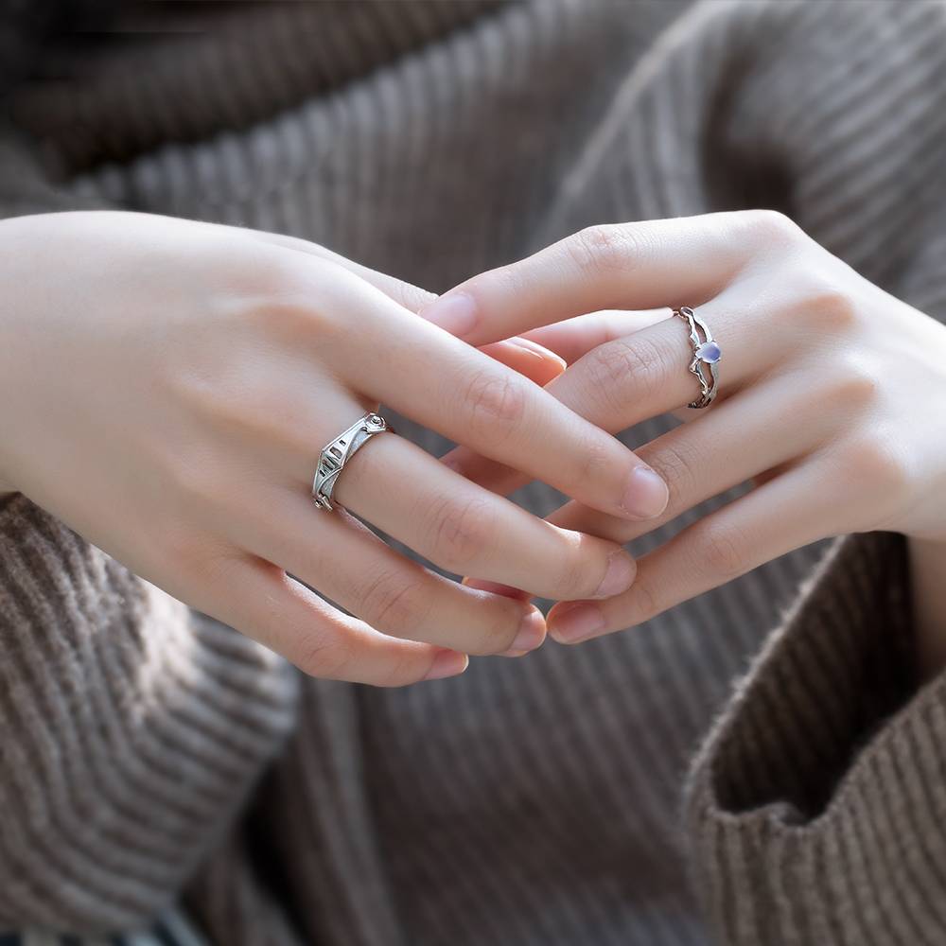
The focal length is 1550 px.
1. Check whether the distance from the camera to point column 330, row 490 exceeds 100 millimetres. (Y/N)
Y
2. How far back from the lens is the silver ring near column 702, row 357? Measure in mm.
276
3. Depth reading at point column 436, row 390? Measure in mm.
267
